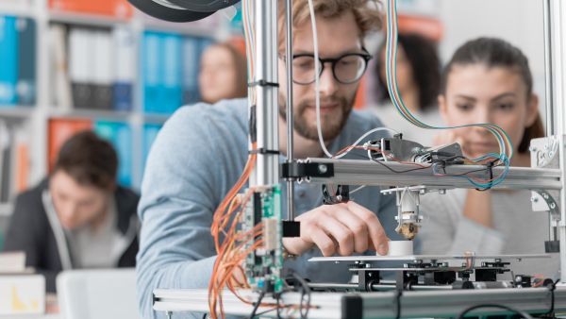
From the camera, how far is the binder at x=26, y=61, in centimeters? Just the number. 417.9
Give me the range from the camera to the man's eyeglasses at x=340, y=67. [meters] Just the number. 2.333
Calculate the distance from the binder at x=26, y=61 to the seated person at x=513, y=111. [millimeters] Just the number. 2118
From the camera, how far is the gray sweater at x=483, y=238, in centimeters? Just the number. 256.9
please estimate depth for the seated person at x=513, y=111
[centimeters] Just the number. 258.3
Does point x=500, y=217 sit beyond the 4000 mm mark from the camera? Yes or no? No.
